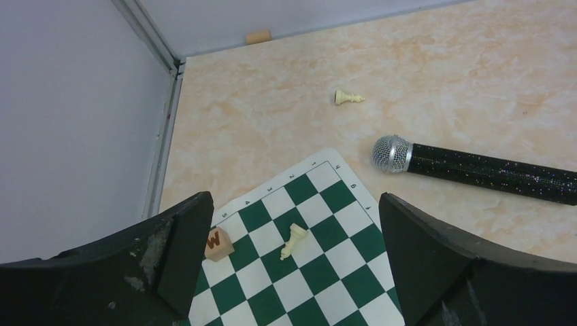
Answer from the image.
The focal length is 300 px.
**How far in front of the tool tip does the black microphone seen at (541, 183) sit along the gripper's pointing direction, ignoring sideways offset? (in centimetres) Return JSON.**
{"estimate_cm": 11.5}

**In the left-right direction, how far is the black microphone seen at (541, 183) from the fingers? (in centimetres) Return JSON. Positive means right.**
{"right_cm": 28.3}

